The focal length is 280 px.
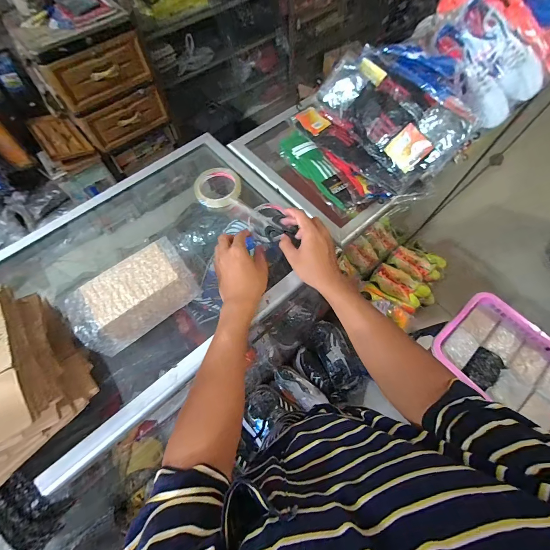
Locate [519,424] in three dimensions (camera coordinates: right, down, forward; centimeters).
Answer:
(26.8, 16.4, 30.5)

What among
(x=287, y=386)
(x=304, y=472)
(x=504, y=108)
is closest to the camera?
(x=304, y=472)

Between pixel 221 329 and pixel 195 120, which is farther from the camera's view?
pixel 195 120

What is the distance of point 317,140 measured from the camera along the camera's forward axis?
24.37 inches

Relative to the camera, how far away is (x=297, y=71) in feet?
6.722

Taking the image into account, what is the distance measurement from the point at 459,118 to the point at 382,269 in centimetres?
94.1

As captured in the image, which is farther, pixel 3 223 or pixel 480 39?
pixel 3 223

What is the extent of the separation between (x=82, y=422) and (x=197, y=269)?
337 mm

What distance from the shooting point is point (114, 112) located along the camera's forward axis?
134.7 centimetres

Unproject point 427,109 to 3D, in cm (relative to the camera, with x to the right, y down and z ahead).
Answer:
(28.9, -31.3, 52.7)

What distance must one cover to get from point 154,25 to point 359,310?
172.3cm

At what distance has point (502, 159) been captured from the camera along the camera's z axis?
2.031 metres

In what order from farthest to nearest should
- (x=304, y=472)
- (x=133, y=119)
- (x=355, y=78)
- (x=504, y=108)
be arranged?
(x=133, y=119), (x=504, y=108), (x=355, y=78), (x=304, y=472)

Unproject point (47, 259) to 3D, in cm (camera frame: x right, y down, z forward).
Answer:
(-158.4, -11.1, 193.8)

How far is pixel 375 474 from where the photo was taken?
0.290m

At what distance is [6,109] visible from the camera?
52.00 inches

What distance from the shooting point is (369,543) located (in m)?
0.214

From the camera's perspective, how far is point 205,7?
57.74 inches

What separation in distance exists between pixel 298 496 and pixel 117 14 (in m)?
1.662

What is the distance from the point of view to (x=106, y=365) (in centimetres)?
53.8

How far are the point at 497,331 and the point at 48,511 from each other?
3.963 ft

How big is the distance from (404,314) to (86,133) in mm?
1700

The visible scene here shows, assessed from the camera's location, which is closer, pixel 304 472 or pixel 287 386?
pixel 304 472
